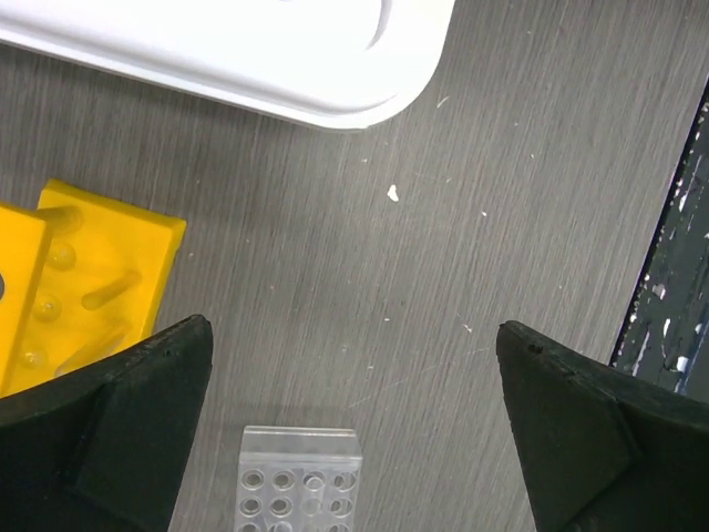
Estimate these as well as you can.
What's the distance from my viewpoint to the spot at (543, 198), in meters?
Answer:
Roughly 0.320m
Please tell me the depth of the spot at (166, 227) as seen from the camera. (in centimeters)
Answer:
Roughly 27.8cm
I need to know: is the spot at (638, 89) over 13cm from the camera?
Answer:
Yes
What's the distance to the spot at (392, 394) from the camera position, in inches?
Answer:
Roughly 13.0in
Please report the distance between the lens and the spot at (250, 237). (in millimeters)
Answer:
Roughly 299mm
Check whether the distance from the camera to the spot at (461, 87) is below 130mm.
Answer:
No
